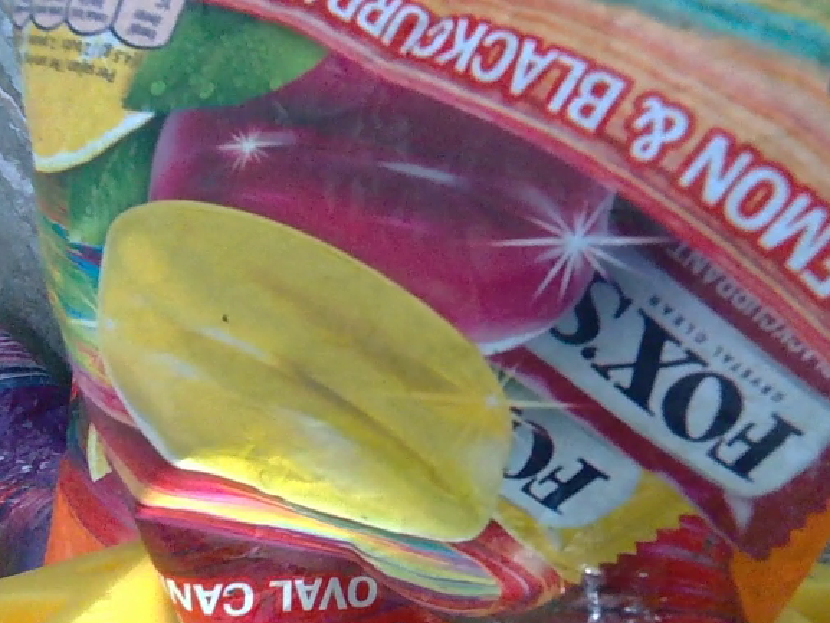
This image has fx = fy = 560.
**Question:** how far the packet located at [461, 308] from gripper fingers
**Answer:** ~2.2 in.

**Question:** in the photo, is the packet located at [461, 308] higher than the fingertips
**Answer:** Yes.

